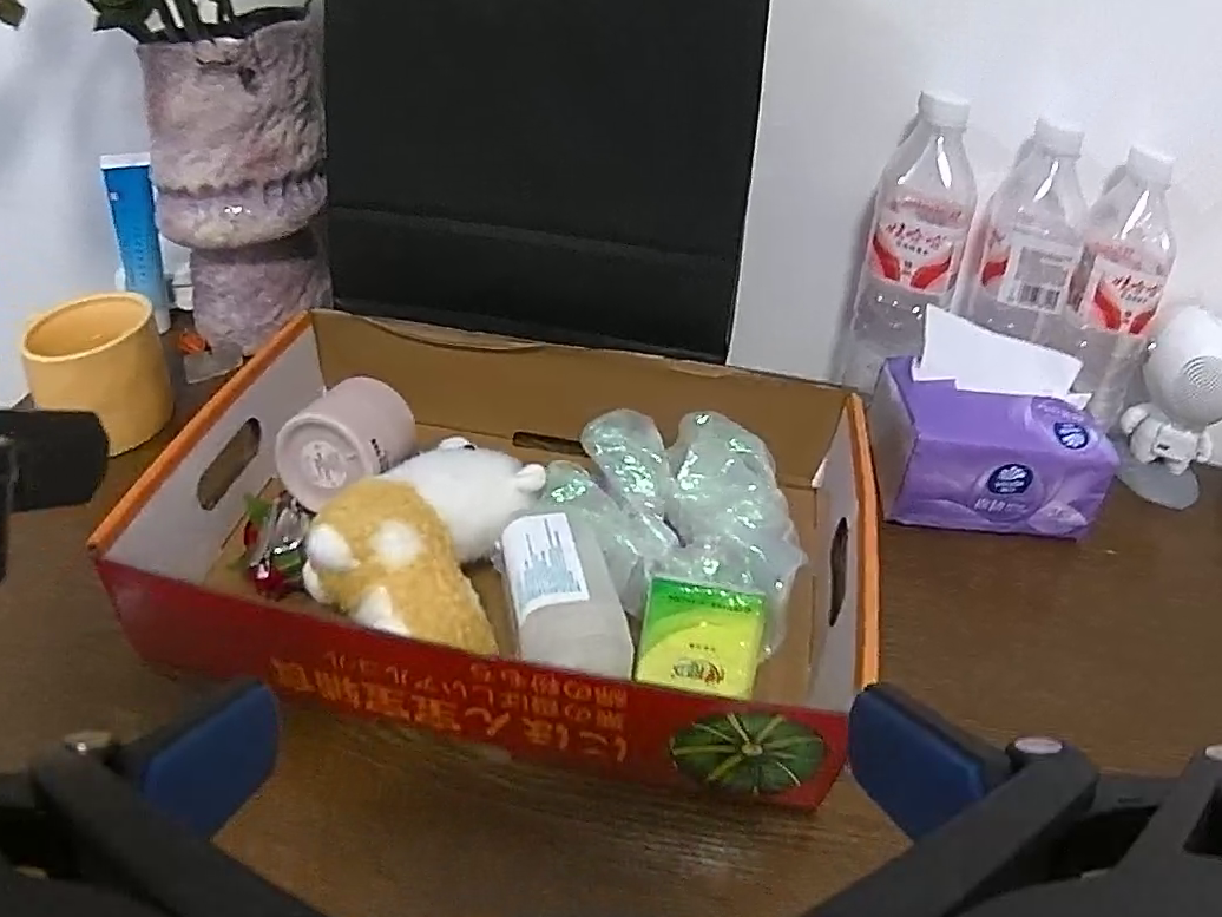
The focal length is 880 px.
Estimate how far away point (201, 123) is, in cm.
49.7
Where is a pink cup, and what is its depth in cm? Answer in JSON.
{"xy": [359, 431], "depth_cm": 40.3}
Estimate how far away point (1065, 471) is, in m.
0.45
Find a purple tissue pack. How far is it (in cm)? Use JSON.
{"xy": [993, 463], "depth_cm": 45.7}
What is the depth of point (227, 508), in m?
0.46
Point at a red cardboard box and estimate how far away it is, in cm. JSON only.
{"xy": [777, 751], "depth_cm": 31.6}
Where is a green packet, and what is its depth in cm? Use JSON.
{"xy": [698, 639], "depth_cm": 35.4}
